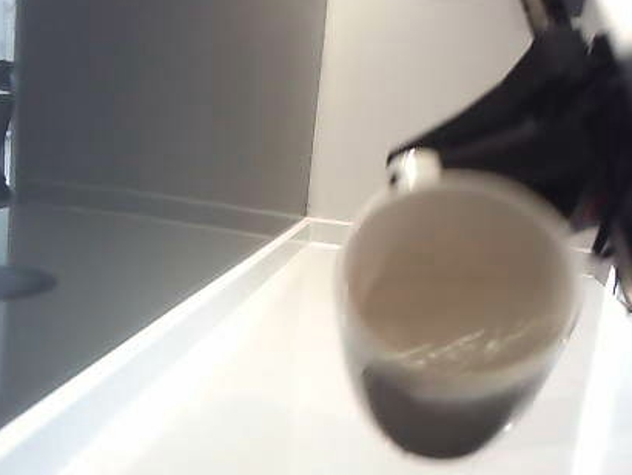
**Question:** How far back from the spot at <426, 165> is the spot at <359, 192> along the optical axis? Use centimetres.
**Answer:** about 105.8 centimeters

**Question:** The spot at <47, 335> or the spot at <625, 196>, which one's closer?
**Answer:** the spot at <625, 196>

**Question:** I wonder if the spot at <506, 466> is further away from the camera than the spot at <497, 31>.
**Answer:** nope

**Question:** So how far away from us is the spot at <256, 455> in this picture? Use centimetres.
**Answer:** about 55.9 centimeters

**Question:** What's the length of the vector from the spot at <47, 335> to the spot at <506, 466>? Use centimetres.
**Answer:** about 37.6 centimeters

